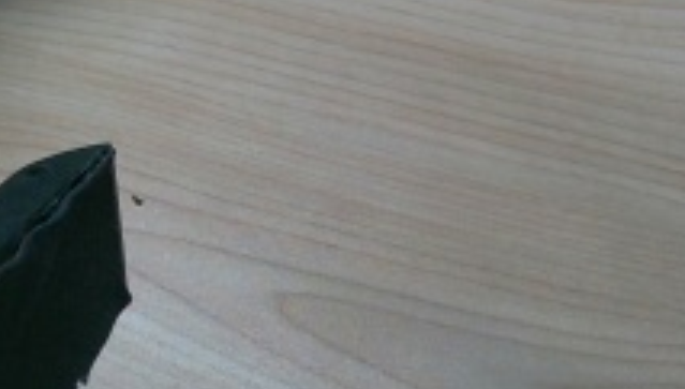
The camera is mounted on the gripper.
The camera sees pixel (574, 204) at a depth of 156 millimeters.
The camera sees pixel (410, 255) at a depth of 153 millimeters.
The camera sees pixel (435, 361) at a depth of 140 millimeters.
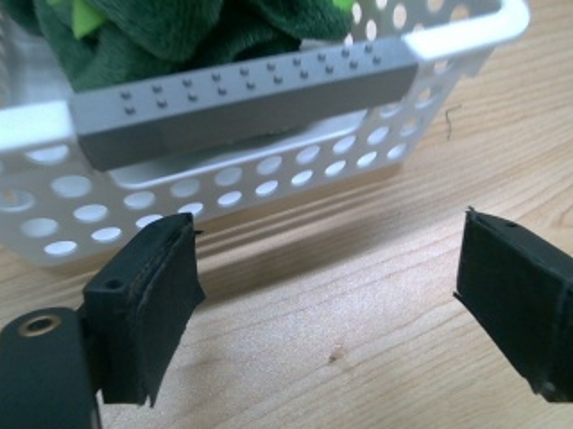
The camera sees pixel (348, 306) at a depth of 139 millimeters.
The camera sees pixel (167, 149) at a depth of 88 millimeters.
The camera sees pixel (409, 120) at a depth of 140 millimeters.
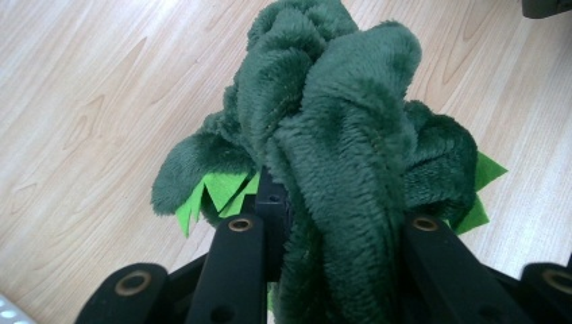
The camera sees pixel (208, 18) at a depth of 290 millimeters.
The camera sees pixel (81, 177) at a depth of 260 millimeters.
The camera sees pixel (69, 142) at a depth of 269 millimeters.
